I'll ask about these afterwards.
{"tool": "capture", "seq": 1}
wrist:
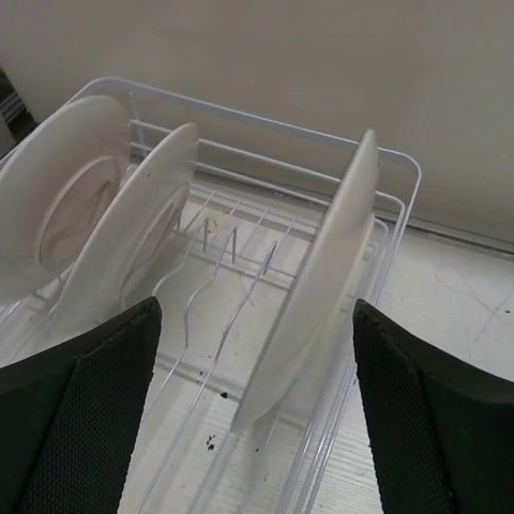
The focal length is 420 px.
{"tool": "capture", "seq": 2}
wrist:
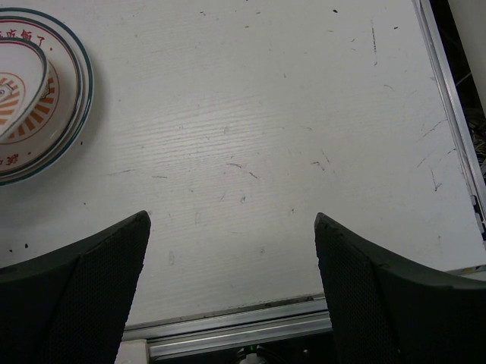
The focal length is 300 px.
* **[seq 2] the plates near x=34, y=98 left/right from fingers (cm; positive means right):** -19
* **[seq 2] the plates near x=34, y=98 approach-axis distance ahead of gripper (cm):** 15
